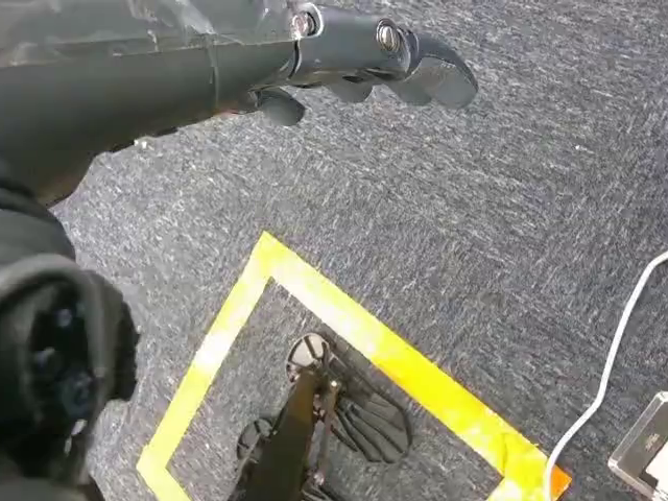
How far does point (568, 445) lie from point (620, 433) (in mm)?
76

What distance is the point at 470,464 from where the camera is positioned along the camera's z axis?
73.4 centimetres

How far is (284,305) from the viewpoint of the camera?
0.901 metres

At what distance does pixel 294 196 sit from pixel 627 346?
2.031 ft

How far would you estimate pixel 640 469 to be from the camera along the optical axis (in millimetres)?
601

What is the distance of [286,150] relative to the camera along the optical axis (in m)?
0.893

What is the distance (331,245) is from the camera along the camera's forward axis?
2.755ft

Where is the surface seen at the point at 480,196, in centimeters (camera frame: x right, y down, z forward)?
(24.3, -8.9, 72.4)

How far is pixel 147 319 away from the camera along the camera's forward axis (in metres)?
1.039

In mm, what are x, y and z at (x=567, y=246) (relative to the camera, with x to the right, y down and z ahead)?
(360, -6, 662)

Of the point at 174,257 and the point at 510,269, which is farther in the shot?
the point at 174,257

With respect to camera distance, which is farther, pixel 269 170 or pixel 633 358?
pixel 269 170

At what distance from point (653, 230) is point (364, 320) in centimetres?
48.4

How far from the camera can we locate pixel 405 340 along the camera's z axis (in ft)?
2.529

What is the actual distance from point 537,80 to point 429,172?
8.80 inches

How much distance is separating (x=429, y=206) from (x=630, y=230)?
0.309 metres

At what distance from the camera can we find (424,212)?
0.765 meters

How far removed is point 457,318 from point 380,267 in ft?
0.530

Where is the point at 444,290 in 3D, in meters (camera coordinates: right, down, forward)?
(0.186, 0.068, 0.742)

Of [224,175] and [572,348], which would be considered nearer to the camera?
[572,348]

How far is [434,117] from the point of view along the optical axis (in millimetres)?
764
